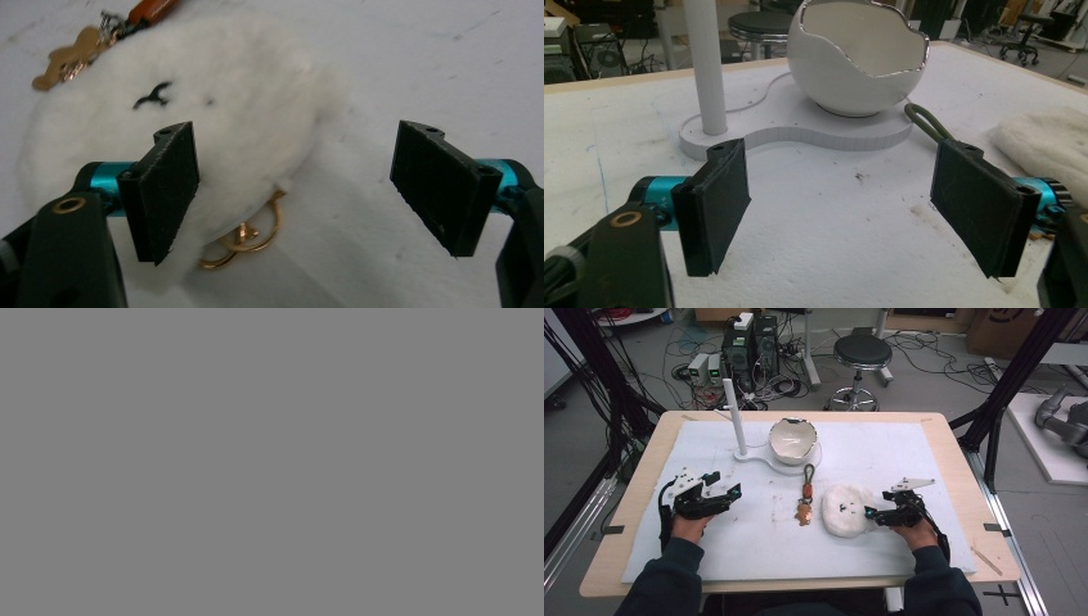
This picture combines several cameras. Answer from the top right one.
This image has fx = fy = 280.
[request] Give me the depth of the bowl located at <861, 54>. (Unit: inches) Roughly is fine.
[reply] 13 in.
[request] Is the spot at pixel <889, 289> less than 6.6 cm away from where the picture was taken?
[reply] No.
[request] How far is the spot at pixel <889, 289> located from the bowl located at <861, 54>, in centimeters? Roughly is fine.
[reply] 25 cm.
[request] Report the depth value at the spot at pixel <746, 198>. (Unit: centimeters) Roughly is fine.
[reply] 10 cm.
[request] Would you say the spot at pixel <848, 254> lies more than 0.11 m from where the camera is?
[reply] Yes.
